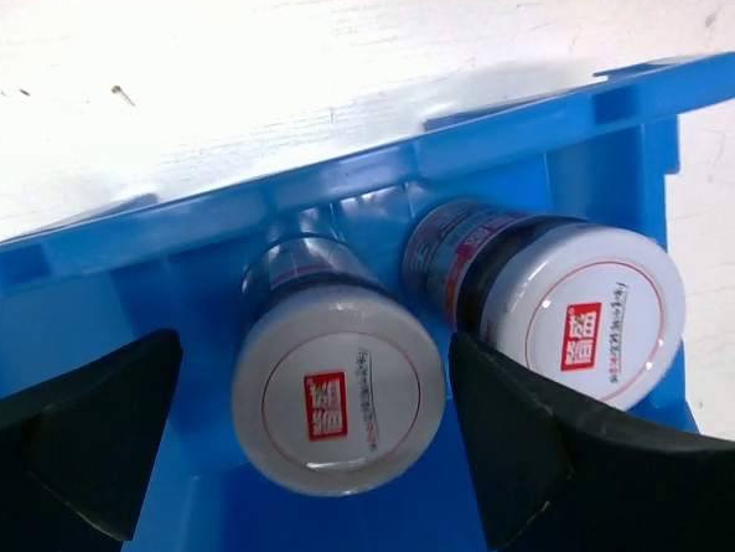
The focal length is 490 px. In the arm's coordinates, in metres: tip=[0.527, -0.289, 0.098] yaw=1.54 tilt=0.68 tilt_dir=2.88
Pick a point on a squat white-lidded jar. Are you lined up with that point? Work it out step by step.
Squat white-lidded jar: pixel (338, 387)
Going straight down, the gripper lands at: (311, 342)
Gap right in the picture: about 0.003 m
Gap up in the picture: about -0.003 m
Picture right, in the arm's axes = (cos(yaw), sin(yaw)) = (cos(1.54), sin(1.54)) = (0.031, 1.000)
Picture up, in the arm's axes = (-sin(yaw), cos(yaw)) = (-1.000, 0.031)
Move = gap right * picture right + gap up * picture up = 0.003 * (0.031, 1.000) + (-0.003) * (-1.000, 0.031) = (0.003, 0.003) m
New position = tip + move = (0.527, -0.289) + (0.003, 0.003) = (0.530, -0.286) m
Distance to move = sqrt(0.003^2 + 0.003^2) = 0.004 m
Lined up (within 0.02 m)? 0.004 < 0.02, so yes
